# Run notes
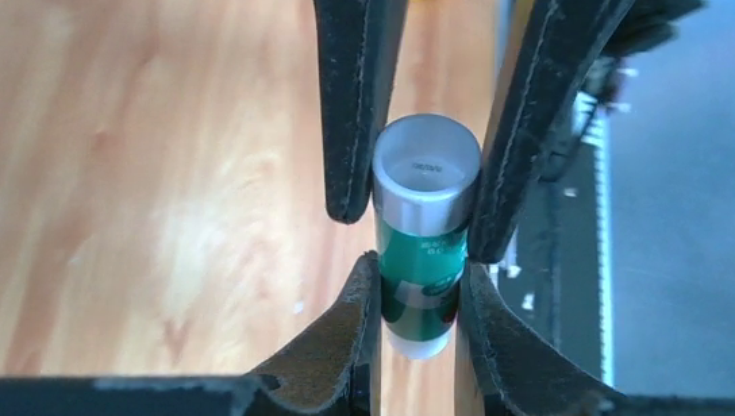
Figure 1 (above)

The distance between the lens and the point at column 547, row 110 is 8.2 centimetres.
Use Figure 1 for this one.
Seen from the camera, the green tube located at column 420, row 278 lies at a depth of 11.7 centimetres.
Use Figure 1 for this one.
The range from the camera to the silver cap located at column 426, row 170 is 9.9 centimetres.
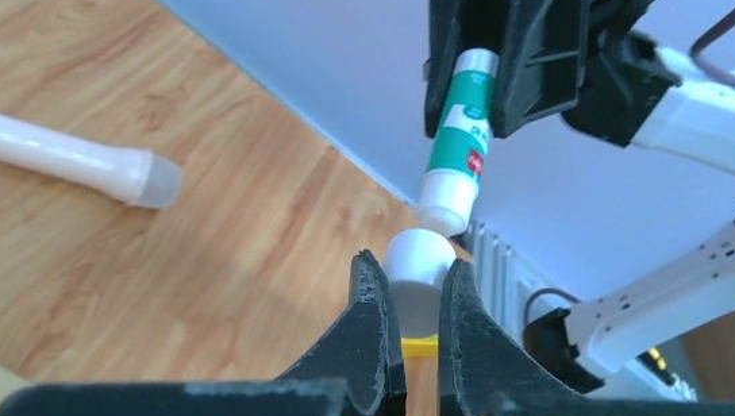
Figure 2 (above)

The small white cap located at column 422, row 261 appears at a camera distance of 13.5 centimetres.
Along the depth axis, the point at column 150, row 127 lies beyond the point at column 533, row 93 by 34.2 centimetres.
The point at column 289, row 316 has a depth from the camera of 55.7 centimetres.
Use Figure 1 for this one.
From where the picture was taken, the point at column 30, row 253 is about 29.7 centimetres away.
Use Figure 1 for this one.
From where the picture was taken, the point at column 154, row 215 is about 32.7 centimetres away.
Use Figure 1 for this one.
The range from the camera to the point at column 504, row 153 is 8.8 centimetres.
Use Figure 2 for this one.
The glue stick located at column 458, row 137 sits 19.8 centimetres from the camera.
